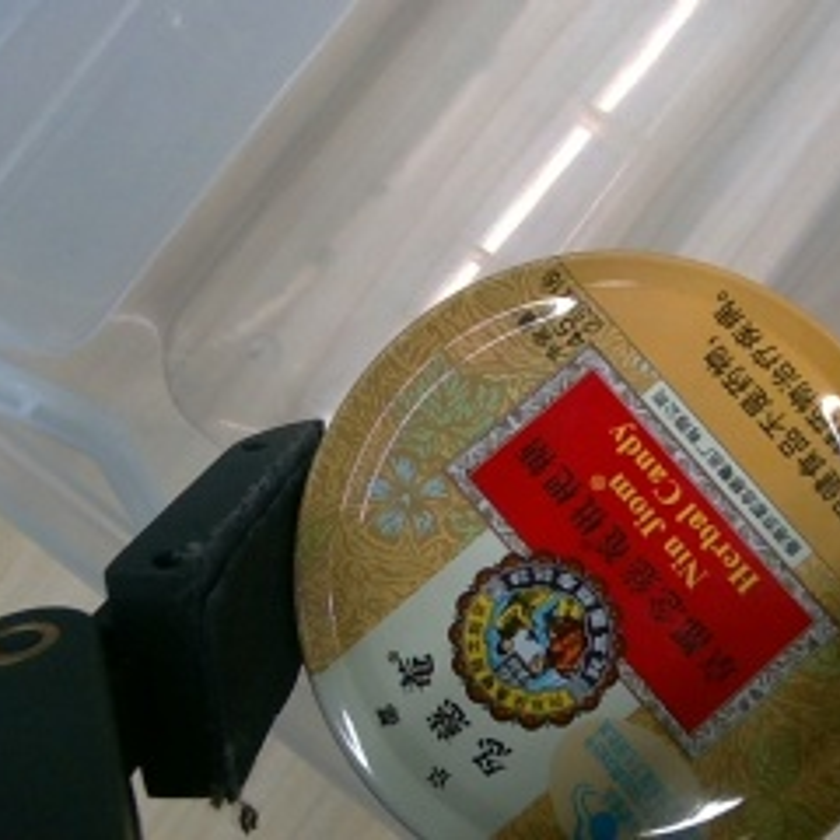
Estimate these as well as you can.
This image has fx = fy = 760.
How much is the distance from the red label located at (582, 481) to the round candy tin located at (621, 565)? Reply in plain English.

The Euclidean distance from the red label located at (582, 481) to the round candy tin located at (621, 565) measures 0.4 inches.

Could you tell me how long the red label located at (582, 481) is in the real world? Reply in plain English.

The true length of the red label located at (582, 481), not its pixel size, is 1.3 inches.

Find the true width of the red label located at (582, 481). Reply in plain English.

The width of the red label located at (582, 481) is 0.5 inches.

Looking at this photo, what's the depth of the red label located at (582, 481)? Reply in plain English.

From the lens, the red label located at (582, 481) is about 3.0 inches away.

